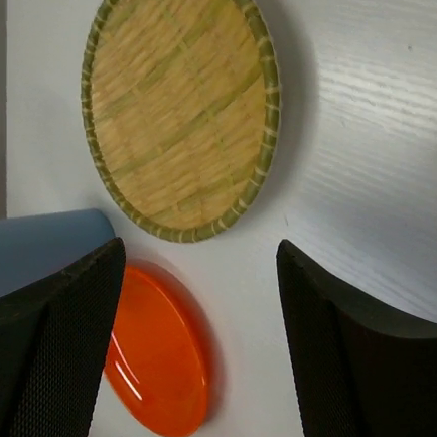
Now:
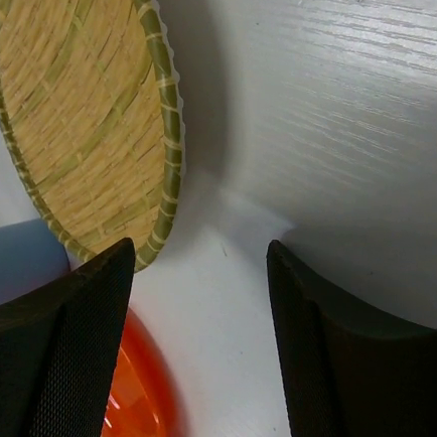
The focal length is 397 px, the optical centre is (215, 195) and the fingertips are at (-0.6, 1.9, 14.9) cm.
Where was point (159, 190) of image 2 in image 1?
[250, 168]
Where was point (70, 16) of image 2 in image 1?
[177, 41]
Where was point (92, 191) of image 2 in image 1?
[169, 177]
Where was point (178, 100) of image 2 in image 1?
[280, 102]
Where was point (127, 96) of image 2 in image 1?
[222, 101]
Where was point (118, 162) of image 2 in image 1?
[202, 152]
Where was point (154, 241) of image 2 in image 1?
[239, 206]
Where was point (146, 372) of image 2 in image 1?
[194, 338]
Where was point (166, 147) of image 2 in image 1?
[264, 134]
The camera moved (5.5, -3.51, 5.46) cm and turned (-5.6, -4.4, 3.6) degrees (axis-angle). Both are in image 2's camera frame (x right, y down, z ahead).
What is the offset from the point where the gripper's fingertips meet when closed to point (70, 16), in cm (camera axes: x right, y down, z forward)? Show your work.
Same point in image 1: (177, 41)
Lens distortion: small
Without the rotation = (177, 41) rotated by (5.6, 4.4, -3.6) degrees = (195, -3)
Parallax in x = 195 − 70 = 125 px
Pixels from centre = 195 − 215 = -20 px
Depth = (focal length × move right − pixels from centre × move ahead) ÷ parallax = (397 × 5.5 − (-20) × 5.46) ÷ 125 = (2183.5 − (-109.2)) ÷ 125 = 2292.7 ÷ 125 = 18.3 cm
Right of the camera = (x − centre x) × depth ÷ focal length = (70 − 215) × 18.3 ÷ 397 = -6.7 cm
Down from the camera = (y − centre y) × depth ÷ focal length = (16 − 195) × 18.3 ÷ 397 = -8.3 cm
From the fingertips = (right, down, depth) − fingertips = (-6.7, -8.3, 18.3) − (-0.6, 1.9, 14.9) = (-6.1, -10.2, 3.4) cm
Between the fingers? no
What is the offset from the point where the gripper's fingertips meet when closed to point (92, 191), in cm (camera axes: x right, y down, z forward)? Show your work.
Same point in image 1: (169, 177)
Lens distortion: small
Without the rotation = (169, 177) rotated by (5.6, 4.4, -3.6) degrees = (197, 140)
Parallax in x = 197 − 92 = 105 px
Pixels from centre = 197 − 215 = -18 px
Depth = (focal length × move right − pixels from centre × move ahead) ÷ parallax = (397 × 5.5 − (-18) × 5.46) ÷ 105 = (2183.5 − (-98.28)) ÷ 105 = 2281.78 ÷ 105 = 21.7 cm
Right of the camera = (x − centre x) × depth ÷ focal length = (92 − 215) × 21.7 ÷ 397 = -6.7 cm
Down from the camera = (y − centre y) × depth ÷ focal length = (191 − 195) × 21.7 ÷ 397 = -0.2 cm
From the fingertips = (right, down, depth) − fingertips = (-6.7, -0.2, 21.7) − (-0.6, 1.9, 14.9) = (-6.1, -2.1, 6.8) cm
Between the fingers? no
